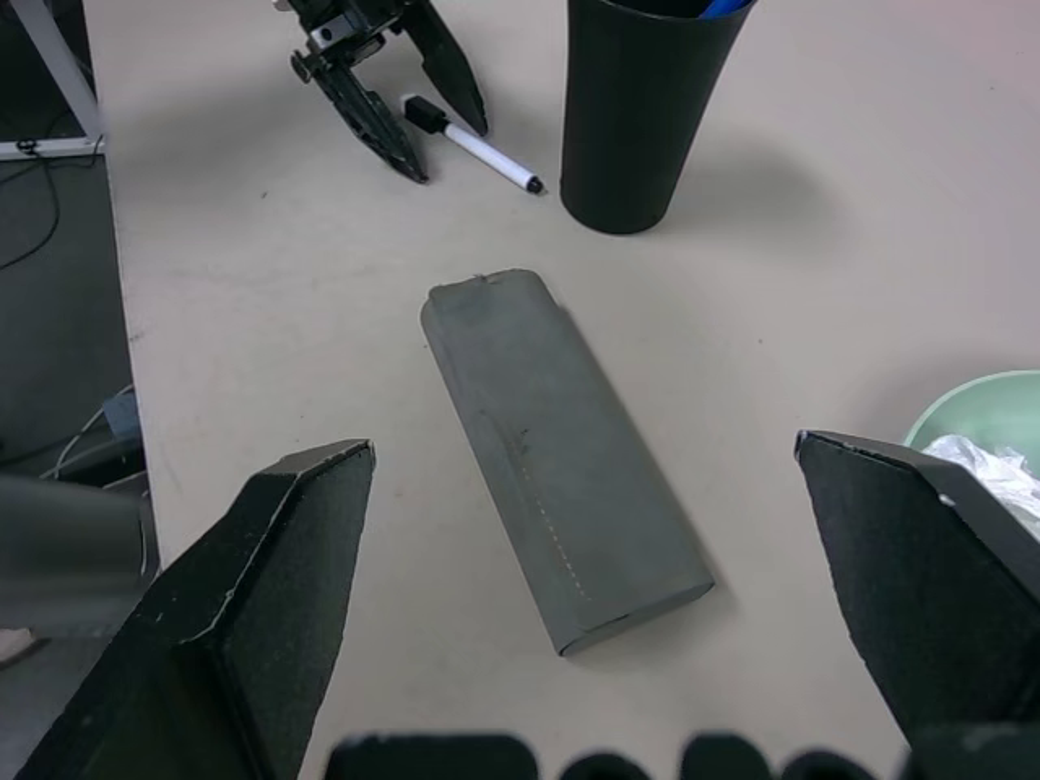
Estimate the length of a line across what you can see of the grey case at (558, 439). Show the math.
Real size: about 14.9 cm
Edges: (488, 277), (638, 623)
Apparent size = sqrt((638 - 488)^2 + (623 - 277)^2) = 377 px
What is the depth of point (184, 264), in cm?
31.1
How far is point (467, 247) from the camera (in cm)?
32.2
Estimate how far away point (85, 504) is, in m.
0.415
